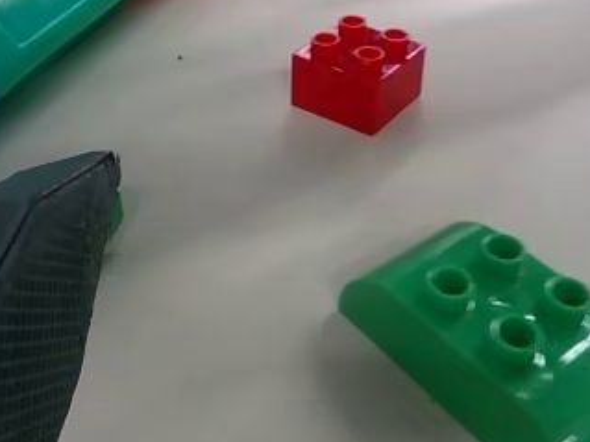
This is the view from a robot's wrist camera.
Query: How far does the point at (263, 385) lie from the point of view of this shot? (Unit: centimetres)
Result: 15.5 cm.
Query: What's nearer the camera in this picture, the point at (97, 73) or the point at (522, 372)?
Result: The point at (522, 372).
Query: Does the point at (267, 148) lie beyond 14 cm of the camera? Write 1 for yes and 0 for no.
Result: 1
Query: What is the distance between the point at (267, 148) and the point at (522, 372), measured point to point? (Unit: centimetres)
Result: 11.1 cm.
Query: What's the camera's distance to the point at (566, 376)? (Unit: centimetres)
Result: 13.4 cm.
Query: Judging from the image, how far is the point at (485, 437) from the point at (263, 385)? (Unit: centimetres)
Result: 4.5 cm.
